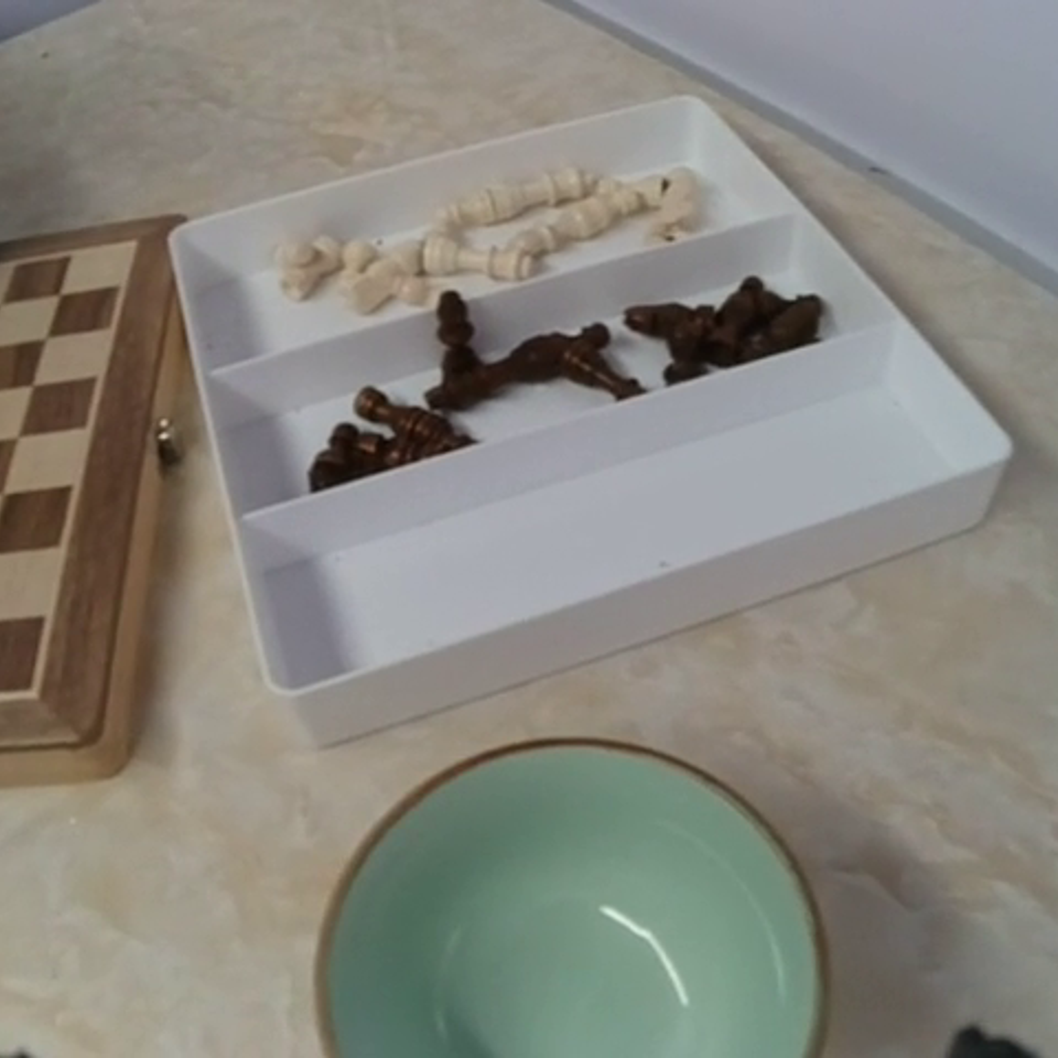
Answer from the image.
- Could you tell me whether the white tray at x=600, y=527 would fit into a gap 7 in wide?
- no
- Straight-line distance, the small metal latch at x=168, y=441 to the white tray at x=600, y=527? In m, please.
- Roughly 0.177 m in a straight line.
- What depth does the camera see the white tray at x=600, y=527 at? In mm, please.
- It's 411 mm away.
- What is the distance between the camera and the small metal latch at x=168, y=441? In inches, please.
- The small metal latch at x=168, y=441 sits about 17.5 in away.
